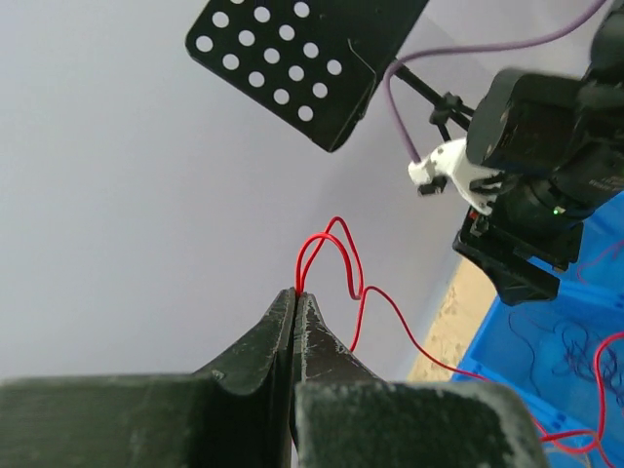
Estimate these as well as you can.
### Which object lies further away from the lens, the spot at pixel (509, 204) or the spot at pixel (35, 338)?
The spot at pixel (35, 338)

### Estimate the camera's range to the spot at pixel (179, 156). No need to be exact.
Approx. 0.74 m

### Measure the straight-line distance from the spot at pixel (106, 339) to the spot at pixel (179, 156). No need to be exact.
Approx. 0.37 m

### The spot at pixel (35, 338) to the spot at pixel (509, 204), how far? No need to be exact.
Approx. 0.76 m

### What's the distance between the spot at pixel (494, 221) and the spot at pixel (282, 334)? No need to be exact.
Approx. 0.28 m

